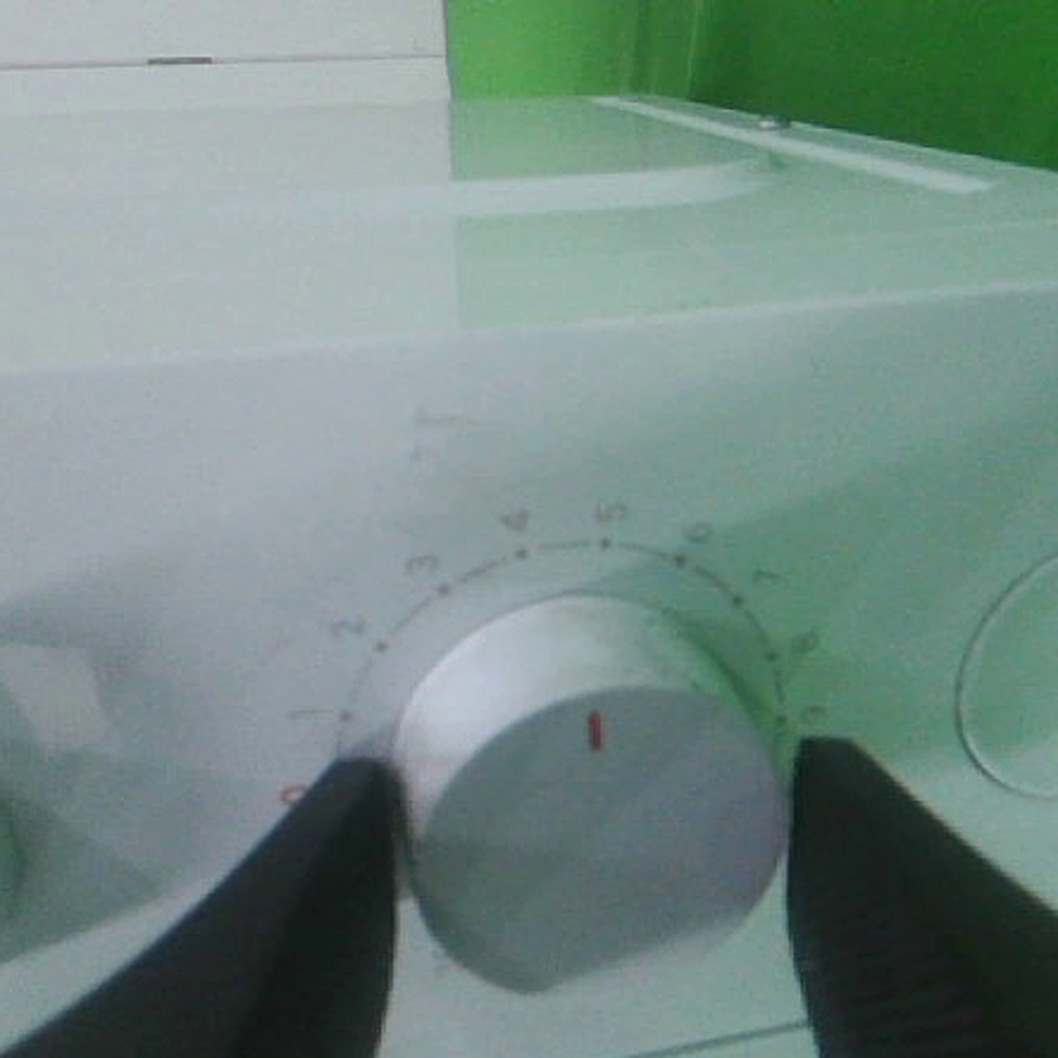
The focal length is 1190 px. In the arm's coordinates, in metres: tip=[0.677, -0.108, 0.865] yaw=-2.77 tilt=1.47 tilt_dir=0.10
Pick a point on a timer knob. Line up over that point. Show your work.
Timer knob: pixel (580, 756)
Going straight down, the gripper lands at: (565, 838)
Offset right in the image ≈ 0.011 m
Offset up in the image ≈ 0.012 m
Image right, in the arm's axes = (cos(yaw), sin(yaw)) = (cos(-2.77), sin(-2.77)) = (-0.932, -0.363)
Image up, in the arm's axes = (-sin(yaw), cos(yaw)) = (0.363, -0.932)
Move = offset right · image right + offset up · image up = 0.011 · (-0.932, -0.363) + 0.012 · (0.363, -0.932) = (-0.006, -0.015) m
Goal = tip + move = (0.677, -0.108) + (-0.006, -0.015) = (0.671, -0.123) m
Length of the move = √((-0.006)² + (-0.015)²) = 0.016 m
Lined up already (within 0.02 m)? 0.016 < 0.02, so yes
